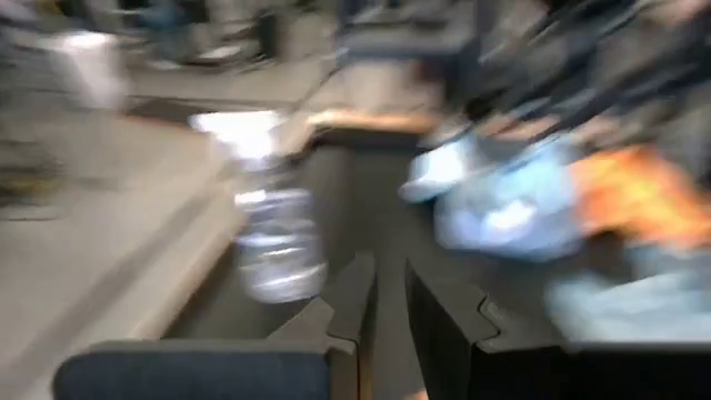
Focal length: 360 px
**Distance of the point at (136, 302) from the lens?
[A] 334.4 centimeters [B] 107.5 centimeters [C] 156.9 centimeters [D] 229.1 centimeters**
C

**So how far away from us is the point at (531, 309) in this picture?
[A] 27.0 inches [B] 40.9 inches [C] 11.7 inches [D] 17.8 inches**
D

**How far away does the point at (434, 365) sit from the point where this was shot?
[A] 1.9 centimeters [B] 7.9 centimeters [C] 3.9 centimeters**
B

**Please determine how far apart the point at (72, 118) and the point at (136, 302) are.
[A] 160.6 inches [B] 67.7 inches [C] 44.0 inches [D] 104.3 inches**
D

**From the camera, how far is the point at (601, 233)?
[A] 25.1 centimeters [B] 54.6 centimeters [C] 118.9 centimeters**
B

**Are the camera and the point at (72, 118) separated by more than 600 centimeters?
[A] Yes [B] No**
B

